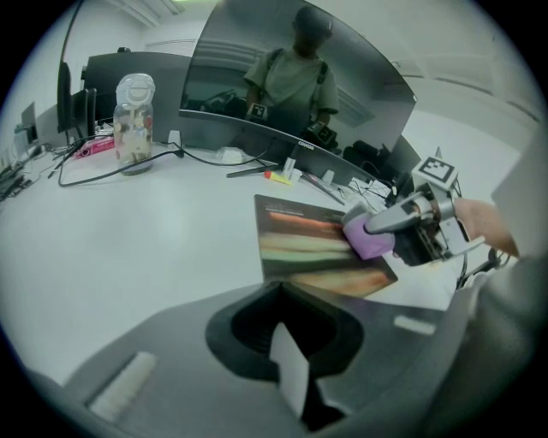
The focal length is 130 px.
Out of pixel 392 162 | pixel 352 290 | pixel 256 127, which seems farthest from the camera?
pixel 392 162

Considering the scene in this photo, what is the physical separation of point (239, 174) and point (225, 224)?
0.165m

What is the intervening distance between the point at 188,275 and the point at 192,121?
426 millimetres

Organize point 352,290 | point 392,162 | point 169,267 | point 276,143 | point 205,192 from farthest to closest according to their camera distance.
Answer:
point 392,162 > point 276,143 > point 205,192 > point 352,290 > point 169,267

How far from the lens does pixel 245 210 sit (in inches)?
7.56

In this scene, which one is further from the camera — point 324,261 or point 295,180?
point 295,180

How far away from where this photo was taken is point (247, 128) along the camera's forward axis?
0.835ft

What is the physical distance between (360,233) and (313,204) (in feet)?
0.425

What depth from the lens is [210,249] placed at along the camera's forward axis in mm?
124

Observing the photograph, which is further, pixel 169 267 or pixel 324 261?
pixel 324 261

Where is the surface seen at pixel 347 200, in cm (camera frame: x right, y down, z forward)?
(24.3, -6.1, 41.2)

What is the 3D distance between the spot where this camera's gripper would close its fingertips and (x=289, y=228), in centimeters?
8.8

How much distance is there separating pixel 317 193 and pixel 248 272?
1.005 ft

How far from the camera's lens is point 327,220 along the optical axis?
24.8cm

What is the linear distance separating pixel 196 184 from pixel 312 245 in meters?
0.221

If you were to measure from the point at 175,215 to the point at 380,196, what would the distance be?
3.365 feet

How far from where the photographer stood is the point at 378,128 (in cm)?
27.9

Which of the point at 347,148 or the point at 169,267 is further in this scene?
the point at 347,148

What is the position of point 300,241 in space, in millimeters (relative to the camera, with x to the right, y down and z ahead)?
(32, 32, 173)

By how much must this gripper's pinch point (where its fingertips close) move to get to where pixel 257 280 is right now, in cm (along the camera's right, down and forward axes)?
(-2.7, 0.6, 0.5)

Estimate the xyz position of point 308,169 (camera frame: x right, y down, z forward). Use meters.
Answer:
(0.118, -0.180, 0.454)

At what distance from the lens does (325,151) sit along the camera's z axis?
31.4 centimetres

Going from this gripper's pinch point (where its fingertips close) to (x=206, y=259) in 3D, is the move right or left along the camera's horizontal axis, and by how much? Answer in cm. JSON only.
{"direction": "left", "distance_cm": 7.7}

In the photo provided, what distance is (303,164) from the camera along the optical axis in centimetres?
43.7

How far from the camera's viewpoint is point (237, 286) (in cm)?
10.5

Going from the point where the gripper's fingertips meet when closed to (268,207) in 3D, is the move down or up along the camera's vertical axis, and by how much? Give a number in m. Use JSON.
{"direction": "up", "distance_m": 0.072}

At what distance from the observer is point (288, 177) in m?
0.365
